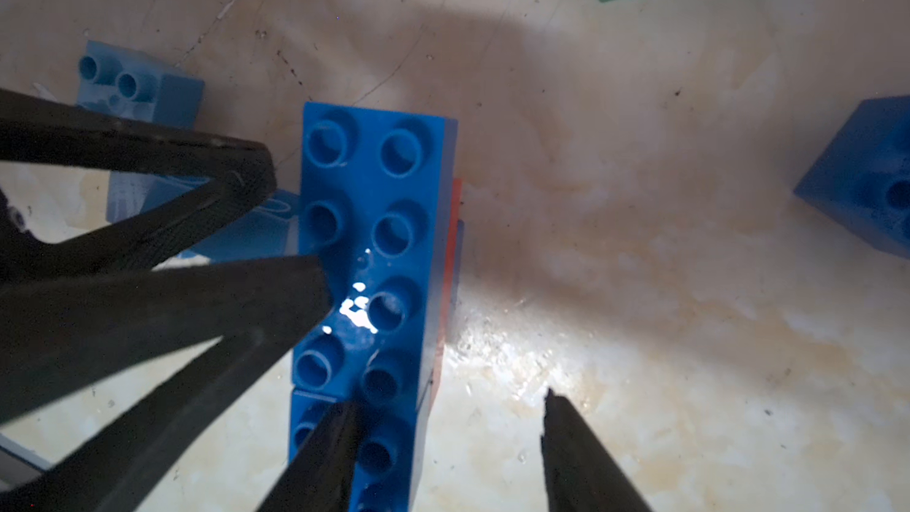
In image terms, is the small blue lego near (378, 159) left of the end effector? Yes
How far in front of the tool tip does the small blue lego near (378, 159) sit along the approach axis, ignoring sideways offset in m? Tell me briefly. The small blue lego near (378, 159): 0.019m.
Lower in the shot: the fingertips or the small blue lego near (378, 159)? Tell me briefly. The fingertips are lower in the shot.
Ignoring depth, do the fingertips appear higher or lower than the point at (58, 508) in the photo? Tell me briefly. In the photo, the fingertips appear higher than the point at (58, 508).
